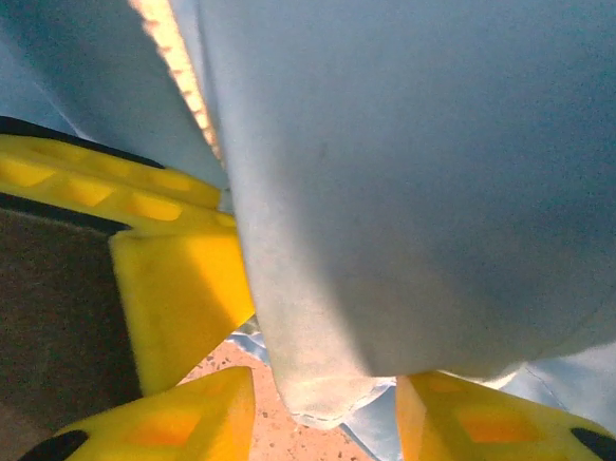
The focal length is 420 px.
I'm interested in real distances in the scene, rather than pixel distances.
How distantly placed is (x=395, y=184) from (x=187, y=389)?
58 millimetres

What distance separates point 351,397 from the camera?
11.2 cm

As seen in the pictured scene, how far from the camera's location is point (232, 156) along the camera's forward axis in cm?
8.6

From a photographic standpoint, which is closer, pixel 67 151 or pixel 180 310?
pixel 180 310

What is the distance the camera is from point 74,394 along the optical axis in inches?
2.86

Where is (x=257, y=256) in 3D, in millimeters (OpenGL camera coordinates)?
(-10, -5, -86)

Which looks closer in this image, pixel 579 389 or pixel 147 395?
pixel 147 395

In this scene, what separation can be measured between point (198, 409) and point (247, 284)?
25 mm

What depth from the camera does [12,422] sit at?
7.2 cm

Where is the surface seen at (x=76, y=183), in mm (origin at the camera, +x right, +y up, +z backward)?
(-41, 8, -74)

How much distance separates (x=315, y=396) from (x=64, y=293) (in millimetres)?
69

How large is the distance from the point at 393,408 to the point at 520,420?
0.203 feet

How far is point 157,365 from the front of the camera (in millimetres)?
73

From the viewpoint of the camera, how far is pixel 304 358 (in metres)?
0.101

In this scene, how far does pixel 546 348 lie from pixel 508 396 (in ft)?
0.099

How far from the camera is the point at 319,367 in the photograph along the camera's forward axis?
0.339 ft

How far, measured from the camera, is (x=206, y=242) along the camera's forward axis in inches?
2.88

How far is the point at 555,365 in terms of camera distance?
0.098m

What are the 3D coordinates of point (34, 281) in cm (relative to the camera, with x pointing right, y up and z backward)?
(-4.2, -0.8, -6.4)

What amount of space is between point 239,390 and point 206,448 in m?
0.020

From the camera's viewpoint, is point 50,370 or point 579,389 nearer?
point 50,370
